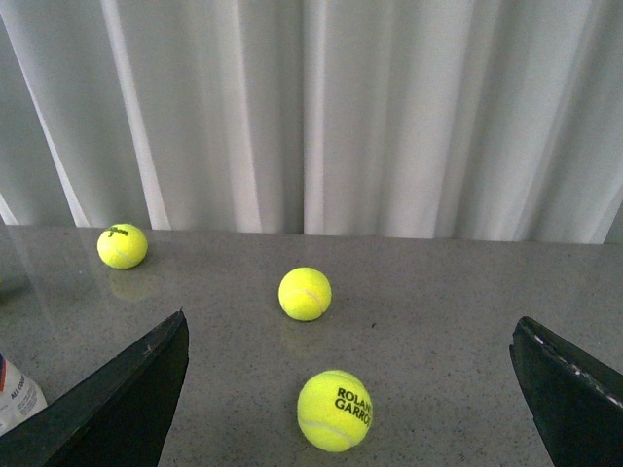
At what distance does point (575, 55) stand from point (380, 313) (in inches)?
17.41

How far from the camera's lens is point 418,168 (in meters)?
0.621

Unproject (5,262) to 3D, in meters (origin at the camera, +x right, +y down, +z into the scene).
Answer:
(-0.493, 0.039, 0.618)

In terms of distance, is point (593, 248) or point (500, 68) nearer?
point (500, 68)

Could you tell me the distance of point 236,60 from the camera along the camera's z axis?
21.13 inches

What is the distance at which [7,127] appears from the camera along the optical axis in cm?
62.8

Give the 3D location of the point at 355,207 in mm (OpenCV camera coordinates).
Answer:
(77, -53, 682)

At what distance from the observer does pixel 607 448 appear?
7.1cm

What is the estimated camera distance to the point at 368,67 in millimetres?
562

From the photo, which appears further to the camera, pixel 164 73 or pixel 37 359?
pixel 164 73

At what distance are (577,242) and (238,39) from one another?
65.7cm

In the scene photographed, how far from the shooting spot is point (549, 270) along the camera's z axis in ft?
1.990

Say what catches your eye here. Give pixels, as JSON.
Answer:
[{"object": "can", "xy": [14, 394]}]

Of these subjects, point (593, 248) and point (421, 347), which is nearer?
point (421, 347)

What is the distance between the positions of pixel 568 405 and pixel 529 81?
23.73 inches

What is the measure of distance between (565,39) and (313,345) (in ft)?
1.711

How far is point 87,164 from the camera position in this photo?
0.658 meters

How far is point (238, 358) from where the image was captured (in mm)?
446
